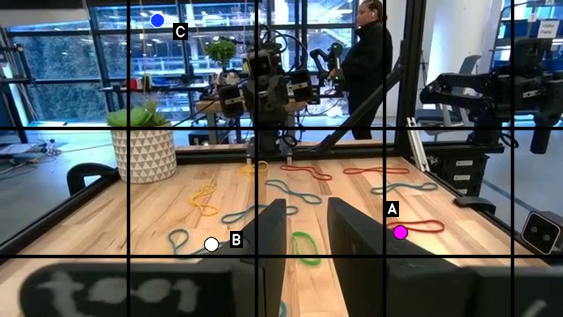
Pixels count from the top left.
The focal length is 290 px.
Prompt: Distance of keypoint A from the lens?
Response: 43.5 centimeters.

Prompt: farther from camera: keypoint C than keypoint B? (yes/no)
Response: Yes.

